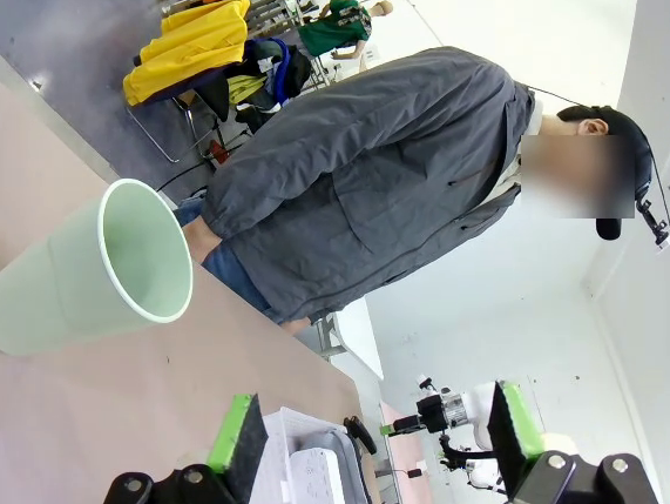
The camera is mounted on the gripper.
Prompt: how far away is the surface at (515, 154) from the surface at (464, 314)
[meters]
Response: Around 3.13 m.

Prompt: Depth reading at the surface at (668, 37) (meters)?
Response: The depth is 1.32 m.

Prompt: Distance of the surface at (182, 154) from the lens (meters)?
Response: It's about 2.37 m away.

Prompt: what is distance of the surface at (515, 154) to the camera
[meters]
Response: It's 0.71 m away.

